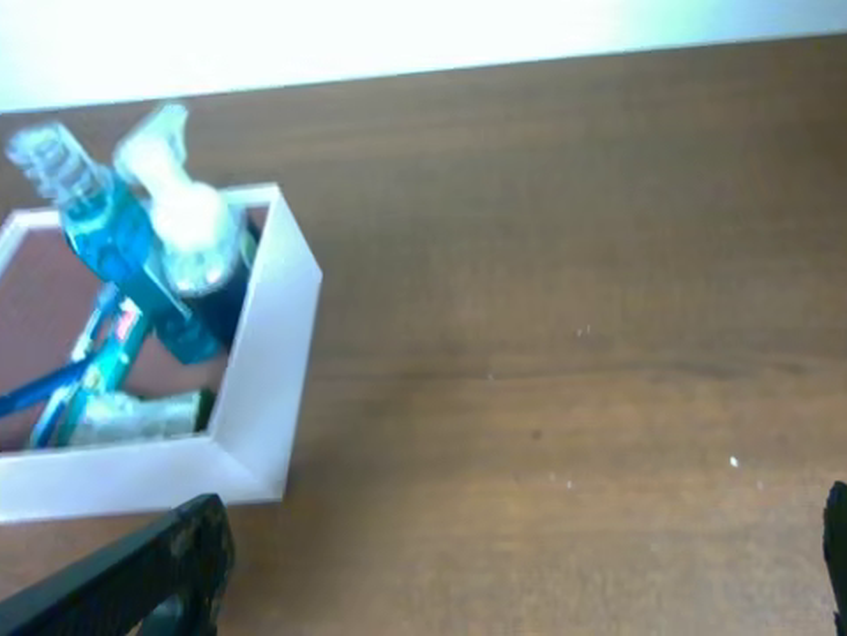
The distance between the lens and the bottle seen at column 104, row 218 is 32.9 centimetres.
The horizontal offset in the image from the tool tip to the bottle seen at column 104, row 218 is 23.3 centimetres left.
